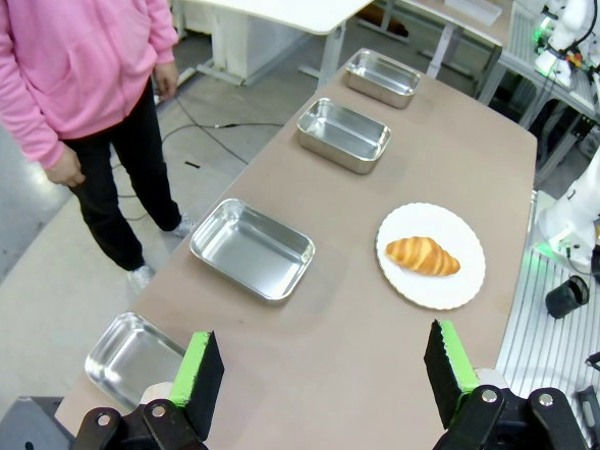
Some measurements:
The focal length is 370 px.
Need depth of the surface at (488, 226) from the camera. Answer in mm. 730
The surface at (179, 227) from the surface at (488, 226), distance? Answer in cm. 128.0
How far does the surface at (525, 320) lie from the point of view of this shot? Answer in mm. 782
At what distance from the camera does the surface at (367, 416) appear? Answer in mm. 509
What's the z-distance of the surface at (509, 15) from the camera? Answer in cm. 162.3
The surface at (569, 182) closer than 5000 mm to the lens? Yes.
